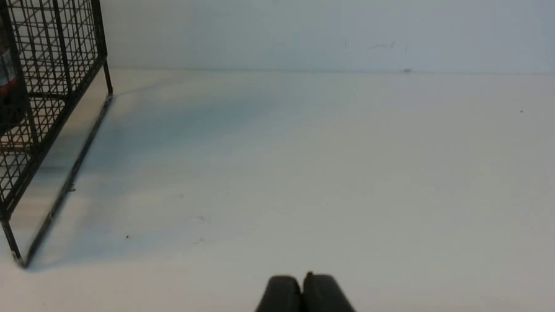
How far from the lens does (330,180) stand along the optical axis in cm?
43.4

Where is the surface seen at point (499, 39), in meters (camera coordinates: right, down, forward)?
(0.222, -0.117, 0.570)

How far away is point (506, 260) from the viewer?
1.216 ft

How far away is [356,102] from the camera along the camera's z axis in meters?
0.538

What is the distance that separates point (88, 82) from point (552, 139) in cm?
40.0

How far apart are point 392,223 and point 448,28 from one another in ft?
0.843

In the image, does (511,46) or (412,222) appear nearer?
(412,222)

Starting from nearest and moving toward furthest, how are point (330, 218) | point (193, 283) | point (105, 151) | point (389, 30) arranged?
point (193, 283) → point (330, 218) → point (105, 151) → point (389, 30)

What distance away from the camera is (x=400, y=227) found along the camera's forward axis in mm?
393

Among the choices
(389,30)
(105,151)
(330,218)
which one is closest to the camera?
(330,218)

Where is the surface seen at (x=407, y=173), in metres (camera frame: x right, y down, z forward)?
(0.102, 0.014, 0.446)

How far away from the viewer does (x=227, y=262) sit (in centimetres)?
35.8

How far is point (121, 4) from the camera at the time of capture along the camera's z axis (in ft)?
1.797

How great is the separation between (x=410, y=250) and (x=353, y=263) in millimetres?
42

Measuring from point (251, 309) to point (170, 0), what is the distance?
13.20 inches

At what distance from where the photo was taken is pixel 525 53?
0.579 metres

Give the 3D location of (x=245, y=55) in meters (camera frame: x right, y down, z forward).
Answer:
(-0.033, -0.103, 0.579)

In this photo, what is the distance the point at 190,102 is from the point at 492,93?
29.7 cm

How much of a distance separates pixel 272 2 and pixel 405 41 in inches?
5.52

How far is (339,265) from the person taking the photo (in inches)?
14.16

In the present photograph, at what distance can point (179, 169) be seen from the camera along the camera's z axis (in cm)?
44.0

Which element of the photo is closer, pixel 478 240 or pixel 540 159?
pixel 478 240

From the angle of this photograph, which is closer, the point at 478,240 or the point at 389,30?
the point at 478,240
